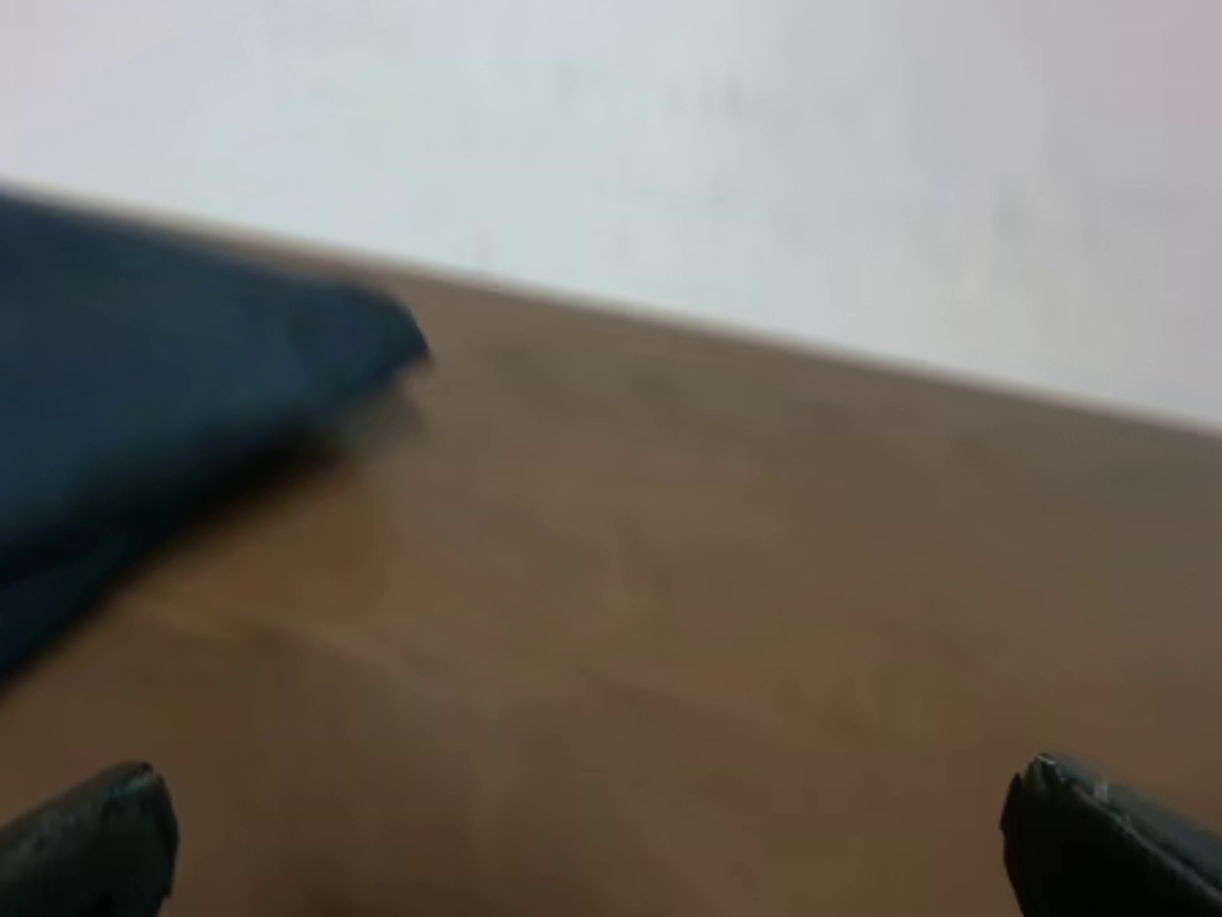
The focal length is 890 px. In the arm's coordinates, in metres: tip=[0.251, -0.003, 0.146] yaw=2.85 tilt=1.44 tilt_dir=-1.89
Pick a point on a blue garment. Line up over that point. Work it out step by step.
Blue garment: at (15, 377)
Where the gripper would land: below the picture
Error right in the picture: about -0.173 m
Error up in the picture: about 0.197 m
Picture right, in the arm's axes = (cos(yaw), sin(yaw)) = (cos(2.85), sin(2.85)) = (-0.958, 0.287)
Picture up, in the arm's axes = (-sin(yaw), cos(yaw)) = (-0.287, -0.958)
Move = error right * picture right + error up * picture up = -0.173 * (-0.958, 0.287) + 0.197 * (-0.287, -0.958) = (0.109, -0.238) m
New position = tip + move = (0.251, -0.003) + (0.109, -0.238) = (0.360, -0.241) m
Distance to move = sqrt(0.109^2 + (-0.238)^2) = 0.262 m
Already lined up (within 0.02 m)? 0.262 >= 0.02, so no
